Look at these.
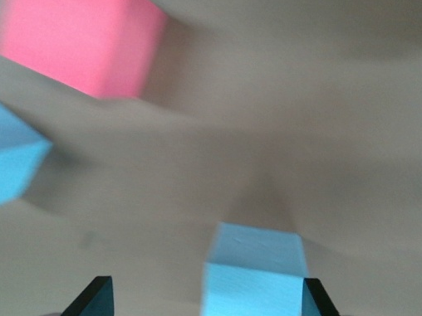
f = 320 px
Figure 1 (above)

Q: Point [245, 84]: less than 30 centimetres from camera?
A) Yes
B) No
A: A
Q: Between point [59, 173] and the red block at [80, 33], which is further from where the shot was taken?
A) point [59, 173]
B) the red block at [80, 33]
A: A
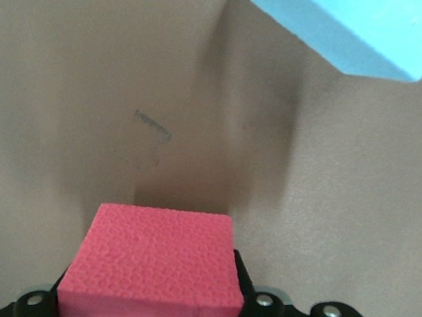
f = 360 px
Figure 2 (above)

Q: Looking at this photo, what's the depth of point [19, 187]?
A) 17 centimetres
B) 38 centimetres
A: A
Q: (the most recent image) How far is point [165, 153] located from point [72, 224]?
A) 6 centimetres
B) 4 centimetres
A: A
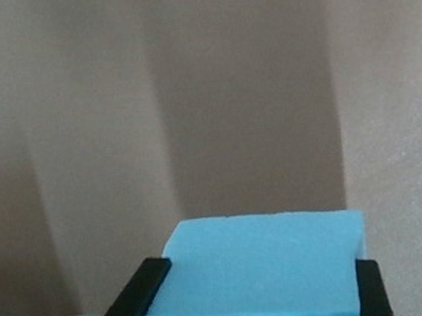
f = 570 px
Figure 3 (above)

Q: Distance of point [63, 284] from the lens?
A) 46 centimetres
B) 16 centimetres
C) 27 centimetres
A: C
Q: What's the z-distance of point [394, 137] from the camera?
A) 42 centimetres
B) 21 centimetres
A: B
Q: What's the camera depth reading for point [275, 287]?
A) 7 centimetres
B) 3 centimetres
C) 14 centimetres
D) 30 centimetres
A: C
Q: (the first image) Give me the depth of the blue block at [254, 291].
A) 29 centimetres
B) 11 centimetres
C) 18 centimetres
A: C
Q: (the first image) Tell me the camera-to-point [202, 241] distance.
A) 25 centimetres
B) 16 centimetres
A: A
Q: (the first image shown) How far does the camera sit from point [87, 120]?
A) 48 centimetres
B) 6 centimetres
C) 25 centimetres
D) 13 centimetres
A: C
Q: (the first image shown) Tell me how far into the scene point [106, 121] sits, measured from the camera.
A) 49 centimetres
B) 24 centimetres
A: B
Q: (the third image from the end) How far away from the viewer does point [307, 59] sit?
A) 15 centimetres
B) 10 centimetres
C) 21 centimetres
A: C
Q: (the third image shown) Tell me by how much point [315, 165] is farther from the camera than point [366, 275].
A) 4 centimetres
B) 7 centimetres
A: B
